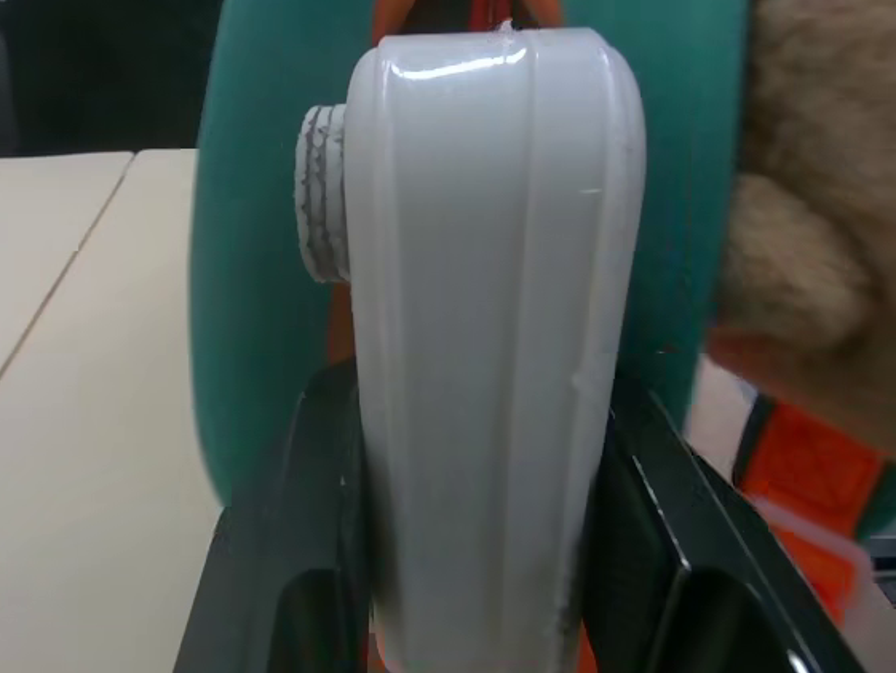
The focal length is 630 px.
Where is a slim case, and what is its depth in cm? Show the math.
Pixel: (489, 344)
Edge pixels: (358, 370), (614, 370)
Size in pixels = 614 − 358 = 256 px
Actual size ≈ 2.6 cm
Depth = focal length × actual size ÷ size in pixels = 630 × 2.6 ÷ 256 = 6.4 cm
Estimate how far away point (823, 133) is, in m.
0.07
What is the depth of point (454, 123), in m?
0.06
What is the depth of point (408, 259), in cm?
6.2
